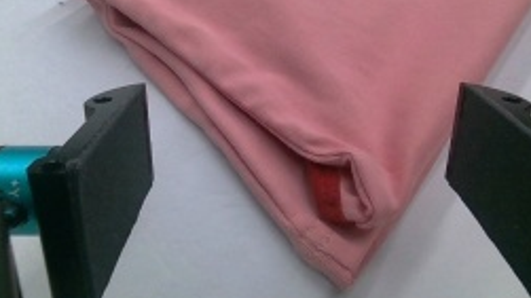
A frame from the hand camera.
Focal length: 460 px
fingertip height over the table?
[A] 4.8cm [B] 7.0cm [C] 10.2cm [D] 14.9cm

A

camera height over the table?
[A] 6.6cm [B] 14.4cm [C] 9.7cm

B

